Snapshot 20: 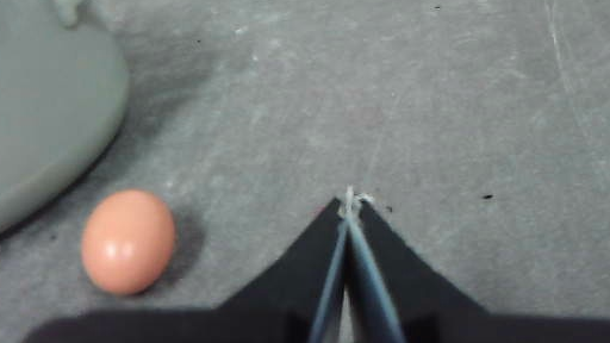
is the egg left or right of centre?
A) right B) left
B
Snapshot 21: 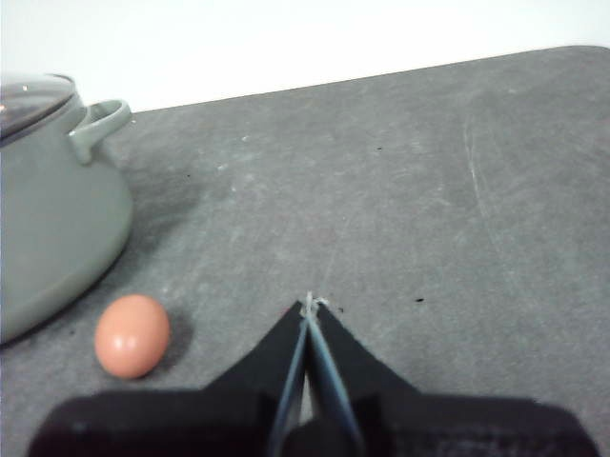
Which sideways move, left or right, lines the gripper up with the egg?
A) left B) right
A
